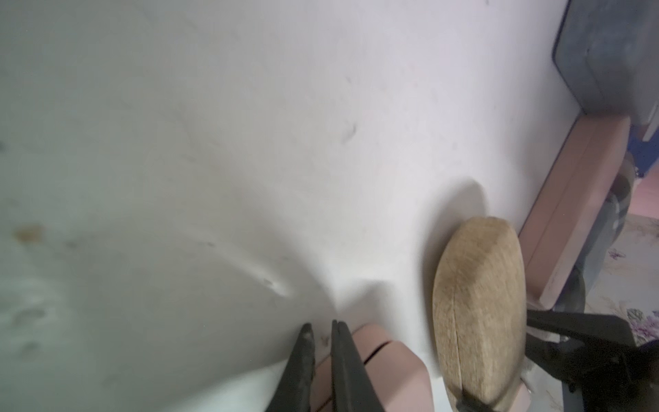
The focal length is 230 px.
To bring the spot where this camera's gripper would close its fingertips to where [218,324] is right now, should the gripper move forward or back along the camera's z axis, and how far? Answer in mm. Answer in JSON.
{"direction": "back", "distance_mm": 24}

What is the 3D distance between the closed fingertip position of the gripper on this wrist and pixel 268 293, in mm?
34

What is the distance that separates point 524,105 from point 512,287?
10.4 centimetres

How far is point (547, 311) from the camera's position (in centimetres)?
18.8

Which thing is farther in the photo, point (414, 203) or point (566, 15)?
point (566, 15)

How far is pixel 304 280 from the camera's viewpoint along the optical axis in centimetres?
8.4

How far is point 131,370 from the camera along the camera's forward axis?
6.2cm

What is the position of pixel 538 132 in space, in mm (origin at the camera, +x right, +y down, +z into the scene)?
(152, -48, 165)

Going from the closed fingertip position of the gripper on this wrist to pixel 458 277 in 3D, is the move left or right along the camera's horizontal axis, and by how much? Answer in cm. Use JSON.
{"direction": "right", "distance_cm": 6.5}

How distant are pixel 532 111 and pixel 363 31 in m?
0.146

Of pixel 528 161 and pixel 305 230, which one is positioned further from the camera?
pixel 528 161

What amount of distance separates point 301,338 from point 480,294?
0.088 m

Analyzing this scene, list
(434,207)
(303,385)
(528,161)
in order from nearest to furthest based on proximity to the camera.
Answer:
1. (303,385)
2. (434,207)
3. (528,161)

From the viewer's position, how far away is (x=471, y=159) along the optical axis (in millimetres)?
125

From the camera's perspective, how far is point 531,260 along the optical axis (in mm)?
191

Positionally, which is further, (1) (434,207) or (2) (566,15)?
(2) (566,15)

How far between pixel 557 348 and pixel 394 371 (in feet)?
0.555

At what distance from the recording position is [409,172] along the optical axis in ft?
0.328

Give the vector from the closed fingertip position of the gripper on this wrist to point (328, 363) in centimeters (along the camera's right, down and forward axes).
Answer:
(0.1, 1.4, 0.3)

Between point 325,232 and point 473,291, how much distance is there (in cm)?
8.0

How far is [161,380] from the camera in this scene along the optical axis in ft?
0.218

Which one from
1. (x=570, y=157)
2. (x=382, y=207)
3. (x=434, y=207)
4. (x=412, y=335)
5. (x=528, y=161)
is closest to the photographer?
(x=382, y=207)

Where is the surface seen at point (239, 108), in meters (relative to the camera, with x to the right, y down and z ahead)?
(-0.023, -0.023, 0.061)

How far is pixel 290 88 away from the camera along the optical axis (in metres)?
0.067

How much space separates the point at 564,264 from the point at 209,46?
26.8cm

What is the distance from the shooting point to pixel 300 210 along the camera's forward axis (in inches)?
3.02

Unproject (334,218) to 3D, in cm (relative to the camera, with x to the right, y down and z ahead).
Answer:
(0.3, 0.5, 8.4)
